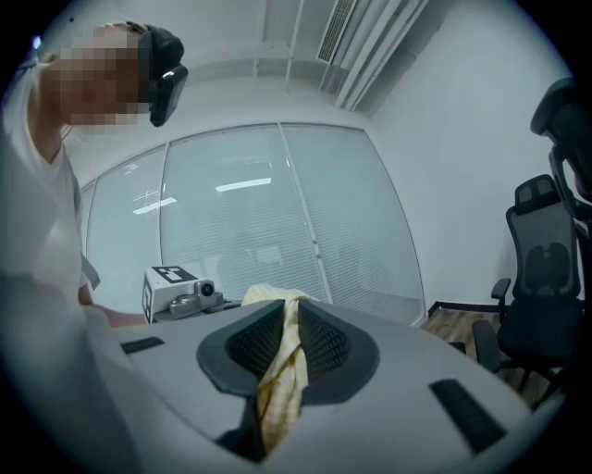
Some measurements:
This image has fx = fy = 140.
how much deeper in the frame is the spot at pixel (x=411, y=246) than the spot at pixel (x=264, y=188)
A) 0.04 m B) 0.11 m C) 0.19 m D) 0.07 m
Answer: C
dist the spot at pixel (x=264, y=188) to the spot at pixel (x=326, y=179)?
A) 0.80 m B) 1.16 m C) 0.55 m
Answer: C
Looking at this photo, what's the depth of the spot at pixel (x=326, y=179)?
A) 0.66 m B) 1.16 m C) 0.38 m
Answer: B
What depth would a depth sensor at the camera report for the spot at pixel (x=413, y=198)?
A) 1.23 m B) 4.01 m C) 2.22 m
Answer: A
